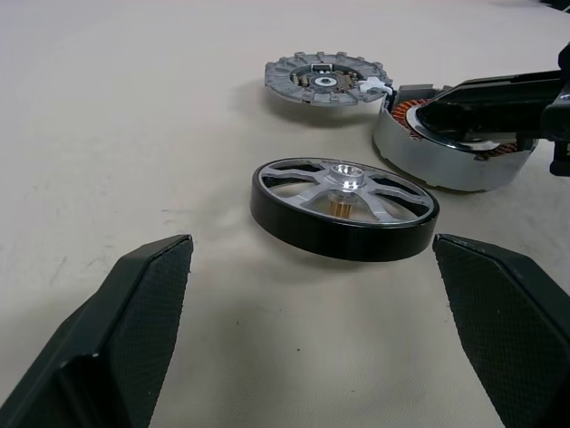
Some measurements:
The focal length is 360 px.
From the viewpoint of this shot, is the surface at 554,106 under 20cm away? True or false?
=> true
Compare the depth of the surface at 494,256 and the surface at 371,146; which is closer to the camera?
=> the surface at 494,256
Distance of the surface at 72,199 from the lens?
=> 17.7cm
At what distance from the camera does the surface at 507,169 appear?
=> 19.4cm
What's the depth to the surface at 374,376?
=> 12.2cm
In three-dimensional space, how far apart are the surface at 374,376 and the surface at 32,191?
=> 18.3cm
